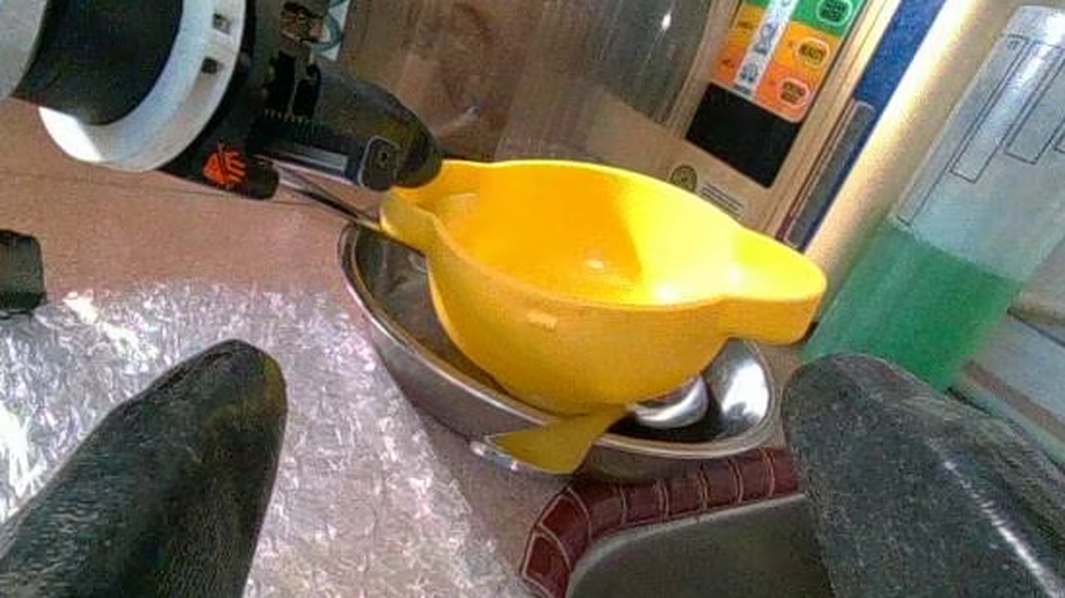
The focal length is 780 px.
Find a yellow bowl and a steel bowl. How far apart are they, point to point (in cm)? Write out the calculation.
Yellow bowl: at (589, 281), depth: about 30.5 cm
Steel bowl: at (444, 384), depth: about 22.2 cm
Offset in the image plane: about 6.3 cm
Depth offset = 30.5 - 22.2 = 8.3 cm
Total distance = sqrt(offset in the image plane^2 + depth offset^2) = sqrt(6.3^2 + 8.3^2) = 10.4 cm
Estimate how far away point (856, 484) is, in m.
0.083
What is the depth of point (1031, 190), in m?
0.295
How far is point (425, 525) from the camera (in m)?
0.179
